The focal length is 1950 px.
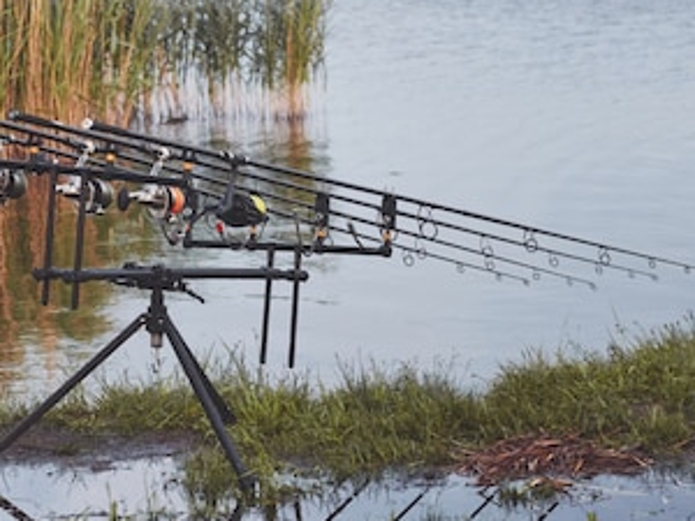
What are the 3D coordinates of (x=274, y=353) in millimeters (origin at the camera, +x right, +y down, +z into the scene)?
(-403, 512, 10751)

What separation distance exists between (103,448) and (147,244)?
6904 mm

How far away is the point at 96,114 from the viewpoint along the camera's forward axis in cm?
1790

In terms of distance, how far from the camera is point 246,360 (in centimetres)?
1054

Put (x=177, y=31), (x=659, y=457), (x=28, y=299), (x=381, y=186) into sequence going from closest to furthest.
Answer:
1. (x=659, y=457)
2. (x=28, y=299)
3. (x=381, y=186)
4. (x=177, y=31)

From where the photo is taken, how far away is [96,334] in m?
11.2

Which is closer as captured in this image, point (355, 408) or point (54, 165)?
point (54, 165)

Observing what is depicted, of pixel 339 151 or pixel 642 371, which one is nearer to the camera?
pixel 642 371

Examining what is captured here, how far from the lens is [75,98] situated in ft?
56.5

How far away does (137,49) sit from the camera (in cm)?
1922

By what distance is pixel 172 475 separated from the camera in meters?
7.29

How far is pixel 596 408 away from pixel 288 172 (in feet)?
5.07

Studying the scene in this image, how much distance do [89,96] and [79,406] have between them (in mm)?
9849

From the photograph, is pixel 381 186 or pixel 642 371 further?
pixel 381 186

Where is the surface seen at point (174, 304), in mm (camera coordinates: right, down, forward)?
(-1101, 281, 12395)

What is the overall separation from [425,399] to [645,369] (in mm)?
944

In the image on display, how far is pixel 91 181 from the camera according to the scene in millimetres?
6485

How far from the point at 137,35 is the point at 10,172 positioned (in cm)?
1251

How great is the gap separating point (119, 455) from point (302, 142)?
1348 cm

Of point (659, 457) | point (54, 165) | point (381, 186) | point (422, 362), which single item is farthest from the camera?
point (381, 186)

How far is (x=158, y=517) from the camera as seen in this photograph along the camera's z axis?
22.2 ft

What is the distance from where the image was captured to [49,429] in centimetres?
790

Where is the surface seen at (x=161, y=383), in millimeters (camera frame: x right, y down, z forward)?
(-803, 528, 8366)
